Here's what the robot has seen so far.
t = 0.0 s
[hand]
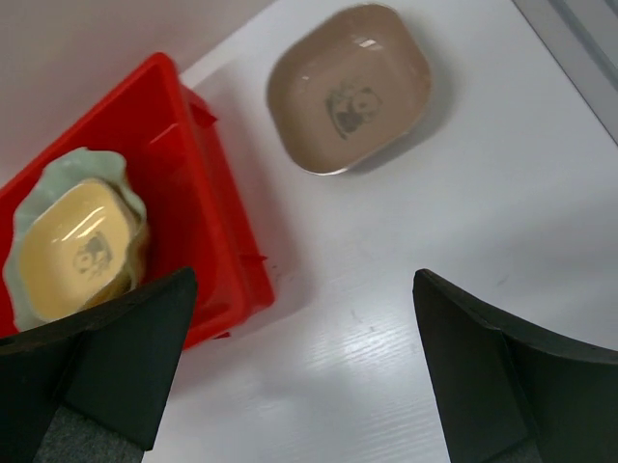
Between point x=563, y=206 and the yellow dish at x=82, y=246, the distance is 499 mm.
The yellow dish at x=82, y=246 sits 453 mm from the camera.
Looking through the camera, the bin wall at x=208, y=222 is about 318 mm away.
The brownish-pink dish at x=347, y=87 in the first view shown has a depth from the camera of 368 mm.
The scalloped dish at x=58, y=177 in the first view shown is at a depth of 442 mm.
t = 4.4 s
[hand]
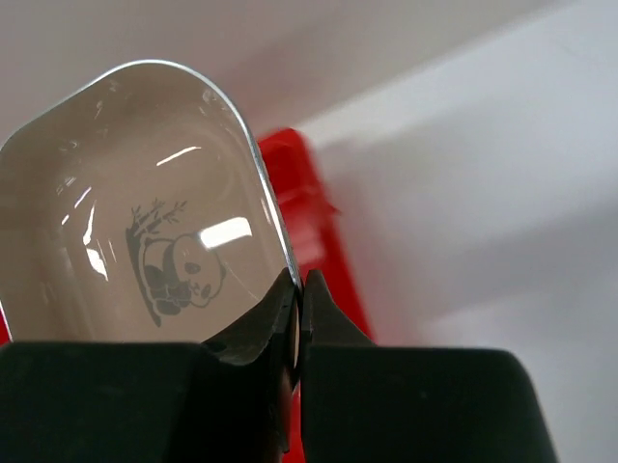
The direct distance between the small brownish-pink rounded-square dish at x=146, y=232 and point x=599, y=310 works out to 287 mm.
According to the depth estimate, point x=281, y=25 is 257 mm from the camera.
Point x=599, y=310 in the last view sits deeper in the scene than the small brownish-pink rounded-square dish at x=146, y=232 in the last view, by 75 mm.
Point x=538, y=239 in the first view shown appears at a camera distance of 281 mm.
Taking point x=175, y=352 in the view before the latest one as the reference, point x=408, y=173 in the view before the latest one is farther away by 203 mm.
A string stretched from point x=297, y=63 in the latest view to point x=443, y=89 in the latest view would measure 125 mm.
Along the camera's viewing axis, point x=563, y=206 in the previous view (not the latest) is 278 mm out.
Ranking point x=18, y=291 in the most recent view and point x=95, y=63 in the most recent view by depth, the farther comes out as point x=95, y=63 in the most recent view.
